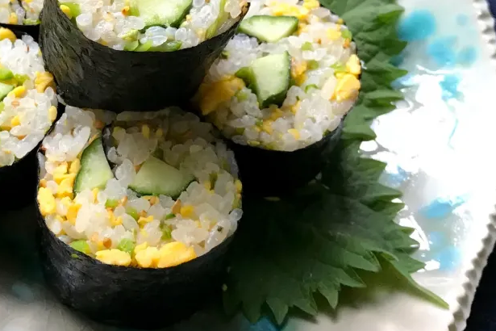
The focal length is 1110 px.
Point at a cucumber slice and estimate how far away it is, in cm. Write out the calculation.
Location: (160, 3)
Endpoints: (128, 0), (190, 6)
Size in pixels = sqrt((190 - 128)**2 + (6 - 0)**2) = 62 px
Physical size ~ 1.4 cm
Distance from the camera = focal length * physical size / size in pixels = 1110 * 1.4 / 62 = 25.1 cm
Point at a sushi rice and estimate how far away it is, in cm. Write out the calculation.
Location: (127, 210)
Endpoints: (40, 174), (240, 202)
Size in pixels = sqrt((240 - 40)**2 + (202 - 174)**2) = 202 px
Physical size ~ 4.8 cm
Distance from the camera = focal length * physical size / size in pixels = 1110 * 4.8 / 202 = 26.4 cm
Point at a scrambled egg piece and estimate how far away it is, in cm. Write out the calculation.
Location: (218, 93)
Endpoints: (199, 105), (242, 79)
Size in pixels = sqrt((242 - 199)**2 + (105 - 79)**2) = 50 px
Physical size ~ 1.3 cm
Distance from the camera = focal length * physical size / size in pixels = 1110 * 1.3 / 50 = 28.9 cm
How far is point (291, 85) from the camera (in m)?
0.29
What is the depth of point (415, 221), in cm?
27.9
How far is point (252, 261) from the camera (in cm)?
27.6
